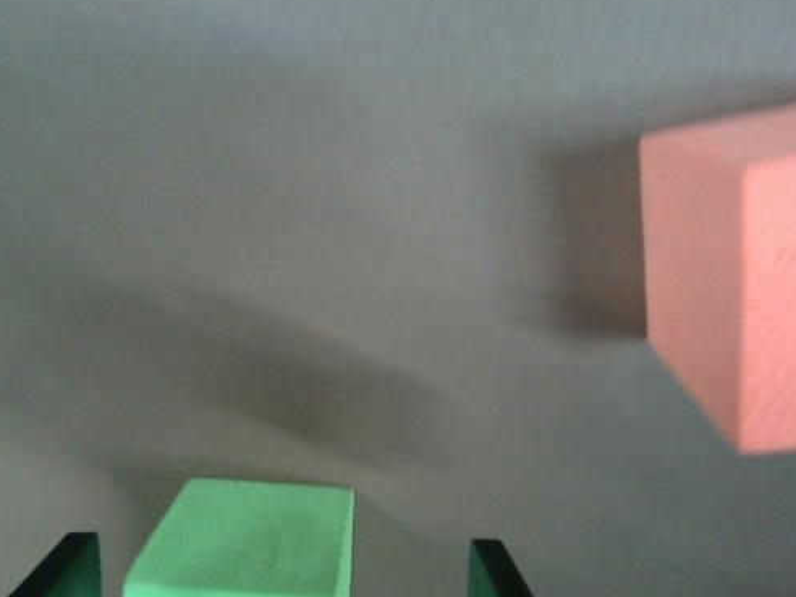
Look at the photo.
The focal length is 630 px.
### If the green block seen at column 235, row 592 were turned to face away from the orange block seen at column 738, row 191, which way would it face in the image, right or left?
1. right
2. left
2.

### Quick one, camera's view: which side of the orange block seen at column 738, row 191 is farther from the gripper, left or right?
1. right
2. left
1.

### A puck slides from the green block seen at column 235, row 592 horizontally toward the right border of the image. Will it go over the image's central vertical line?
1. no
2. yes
2.

